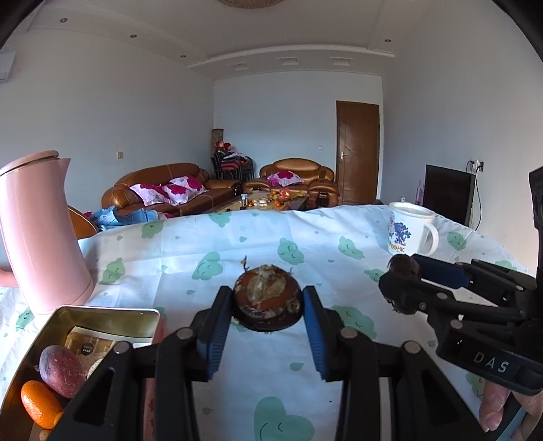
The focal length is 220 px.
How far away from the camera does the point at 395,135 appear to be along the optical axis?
311.6 centimetres

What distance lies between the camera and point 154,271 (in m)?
0.315

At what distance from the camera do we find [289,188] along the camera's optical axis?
329.3 cm

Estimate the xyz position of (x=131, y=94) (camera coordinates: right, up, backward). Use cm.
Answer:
(-191.4, 179.5, -218.4)

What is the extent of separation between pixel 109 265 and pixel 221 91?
4925mm

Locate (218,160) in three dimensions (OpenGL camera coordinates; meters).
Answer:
(-1.041, 1.198, -4.118)

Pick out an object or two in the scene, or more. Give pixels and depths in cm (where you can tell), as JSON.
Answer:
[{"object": "orange fruit", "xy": [40, 403]}, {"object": "purple fruit", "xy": [61, 366]}, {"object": "dark brown round fruit", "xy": [268, 301], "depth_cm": 10.3}, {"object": "pink kettle", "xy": [38, 232]}, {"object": "open metal tin", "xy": [106, 316], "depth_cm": 16.3}]

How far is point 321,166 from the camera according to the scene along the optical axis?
3828mm

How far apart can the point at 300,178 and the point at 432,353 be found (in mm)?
3645

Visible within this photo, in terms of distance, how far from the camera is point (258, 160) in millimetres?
4401

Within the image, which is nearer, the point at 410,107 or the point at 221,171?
the point at 410,107

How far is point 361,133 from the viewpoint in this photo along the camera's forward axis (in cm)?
382.3

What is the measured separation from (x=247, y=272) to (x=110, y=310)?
0.167 m

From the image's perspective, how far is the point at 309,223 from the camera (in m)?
0.435

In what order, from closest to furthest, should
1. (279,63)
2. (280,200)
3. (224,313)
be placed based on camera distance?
(224,313) < (280,200) < (279,63)

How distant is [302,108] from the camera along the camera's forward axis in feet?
12.875

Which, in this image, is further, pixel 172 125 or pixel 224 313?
pixel 172 125

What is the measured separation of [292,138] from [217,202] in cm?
216.5
